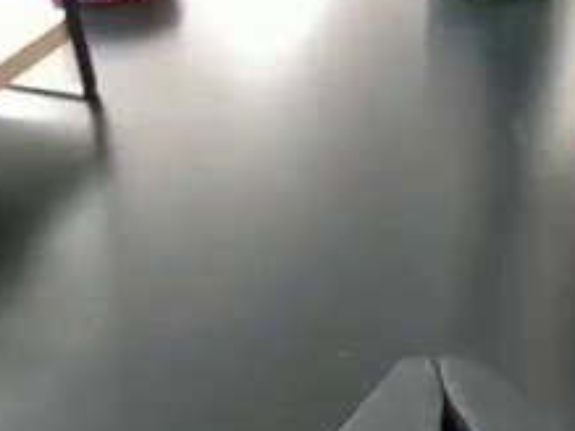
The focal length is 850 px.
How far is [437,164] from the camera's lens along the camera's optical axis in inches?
14.91

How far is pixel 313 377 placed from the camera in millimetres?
281

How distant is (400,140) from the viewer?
398 mm

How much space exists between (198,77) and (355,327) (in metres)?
0.213

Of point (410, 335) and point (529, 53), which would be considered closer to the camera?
point (410, 335)

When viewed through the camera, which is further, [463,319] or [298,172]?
[298,172]

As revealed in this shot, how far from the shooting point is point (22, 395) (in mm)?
288

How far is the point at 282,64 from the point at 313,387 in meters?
0.236

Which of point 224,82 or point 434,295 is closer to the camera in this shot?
point 434,295

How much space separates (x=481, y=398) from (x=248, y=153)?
316 millimetres

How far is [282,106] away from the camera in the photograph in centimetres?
43.4

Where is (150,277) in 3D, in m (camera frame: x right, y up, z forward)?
(-0.052, -0.024, 0.332)

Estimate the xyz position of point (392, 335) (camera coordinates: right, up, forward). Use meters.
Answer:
(0.037, -0.042, 0.294)

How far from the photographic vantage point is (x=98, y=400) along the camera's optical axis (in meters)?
0.283

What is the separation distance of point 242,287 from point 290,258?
23 millimetres

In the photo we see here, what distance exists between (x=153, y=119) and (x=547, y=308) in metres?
0.223

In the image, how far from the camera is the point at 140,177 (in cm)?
39.2

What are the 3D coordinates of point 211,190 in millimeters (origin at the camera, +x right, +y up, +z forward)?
(-32, 11, 377)

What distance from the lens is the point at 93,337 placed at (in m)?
0.308

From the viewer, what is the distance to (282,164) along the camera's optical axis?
0.390 metres

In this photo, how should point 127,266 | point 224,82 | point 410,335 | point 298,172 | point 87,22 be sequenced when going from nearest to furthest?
1. point 410,335
2. point 127,266
3. point 298,172
4. point 224,82
5. point 87,22

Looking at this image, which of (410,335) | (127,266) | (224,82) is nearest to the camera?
(410,335)

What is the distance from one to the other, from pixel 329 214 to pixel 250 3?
0.755ft
